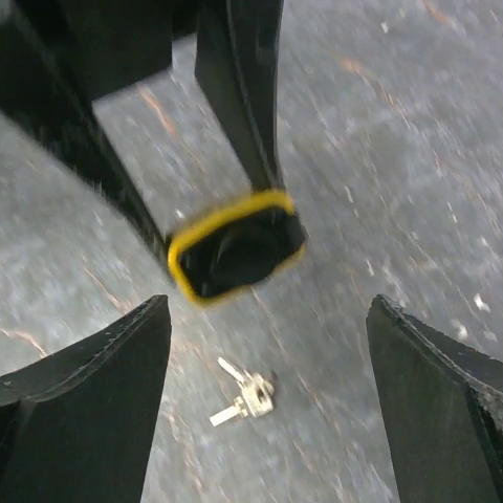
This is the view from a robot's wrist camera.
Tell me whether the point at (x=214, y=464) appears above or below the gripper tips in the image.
below

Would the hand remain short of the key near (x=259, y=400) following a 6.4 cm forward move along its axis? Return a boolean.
false

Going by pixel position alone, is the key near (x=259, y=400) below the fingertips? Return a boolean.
true

